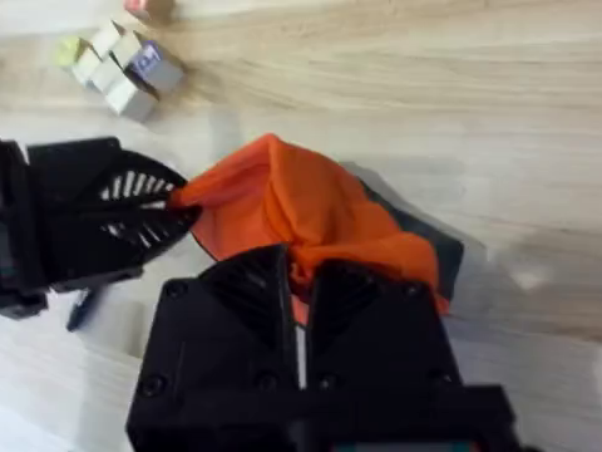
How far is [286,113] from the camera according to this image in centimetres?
37.1

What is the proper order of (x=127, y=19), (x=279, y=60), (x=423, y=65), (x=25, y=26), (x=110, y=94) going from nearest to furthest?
(x=423, y=65) < (x=279, y=60) < (x=110, y=94) < (x=127, y=19) < (x=25, y=26)

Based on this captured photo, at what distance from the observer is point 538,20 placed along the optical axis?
0.299 metres

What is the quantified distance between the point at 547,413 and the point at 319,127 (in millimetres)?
241

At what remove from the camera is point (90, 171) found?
26.8 cm

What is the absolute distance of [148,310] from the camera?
0.400 m

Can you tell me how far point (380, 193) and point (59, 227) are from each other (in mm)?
206

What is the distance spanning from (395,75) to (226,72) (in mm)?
154

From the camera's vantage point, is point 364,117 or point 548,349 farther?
point 364,117

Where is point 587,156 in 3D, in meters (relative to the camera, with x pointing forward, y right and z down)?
(0.276, 0.171, -0.042)

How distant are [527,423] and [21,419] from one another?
446mm

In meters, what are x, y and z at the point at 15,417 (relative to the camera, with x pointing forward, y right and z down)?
(0.449, -0.281, 0.189)

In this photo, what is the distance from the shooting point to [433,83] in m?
0.323

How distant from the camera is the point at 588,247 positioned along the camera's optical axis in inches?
10.57

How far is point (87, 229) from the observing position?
0.852 ft

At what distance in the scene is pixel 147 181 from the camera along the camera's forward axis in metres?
0.287

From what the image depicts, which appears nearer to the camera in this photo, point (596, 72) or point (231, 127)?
point (596, 72)

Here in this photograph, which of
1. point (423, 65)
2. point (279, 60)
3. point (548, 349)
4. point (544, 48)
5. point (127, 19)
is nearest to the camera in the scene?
point (548, 349)

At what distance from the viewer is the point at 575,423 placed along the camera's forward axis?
25.9cm

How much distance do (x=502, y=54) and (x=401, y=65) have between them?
67 mm

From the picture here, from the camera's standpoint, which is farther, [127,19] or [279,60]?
[127,19]

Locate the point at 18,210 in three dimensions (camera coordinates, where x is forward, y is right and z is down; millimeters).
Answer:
(237, -148, -8)

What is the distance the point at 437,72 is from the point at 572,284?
0.164 metres
